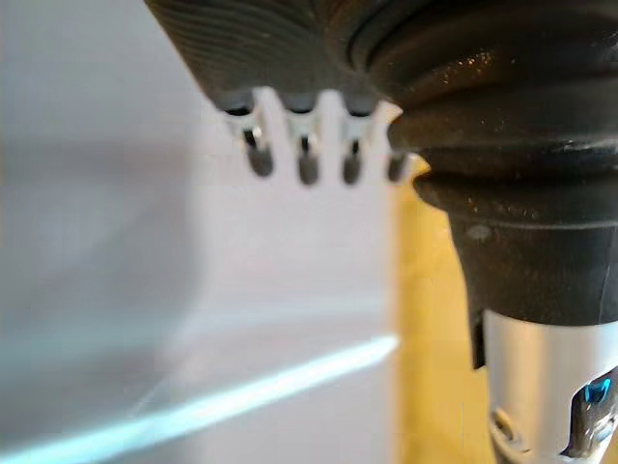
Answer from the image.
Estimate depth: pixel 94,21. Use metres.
0.580m
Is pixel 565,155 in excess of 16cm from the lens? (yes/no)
No
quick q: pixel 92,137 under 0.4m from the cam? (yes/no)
No
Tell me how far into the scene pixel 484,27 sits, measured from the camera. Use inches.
4.0in
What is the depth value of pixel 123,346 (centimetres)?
64.8cm
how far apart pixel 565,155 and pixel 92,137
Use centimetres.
75.5cm
